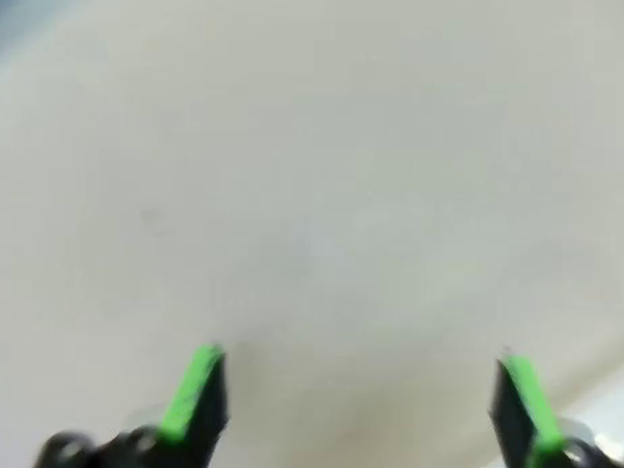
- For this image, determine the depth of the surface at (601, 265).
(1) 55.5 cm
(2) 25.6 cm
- 2
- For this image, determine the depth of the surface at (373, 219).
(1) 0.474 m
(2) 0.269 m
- 2
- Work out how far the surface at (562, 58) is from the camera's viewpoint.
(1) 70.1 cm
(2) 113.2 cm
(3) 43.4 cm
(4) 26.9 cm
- 4
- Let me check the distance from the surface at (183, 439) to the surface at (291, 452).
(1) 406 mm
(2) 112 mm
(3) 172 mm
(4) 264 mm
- 3
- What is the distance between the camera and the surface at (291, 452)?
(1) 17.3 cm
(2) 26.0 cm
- 2
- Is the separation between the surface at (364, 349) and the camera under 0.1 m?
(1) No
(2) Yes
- 1
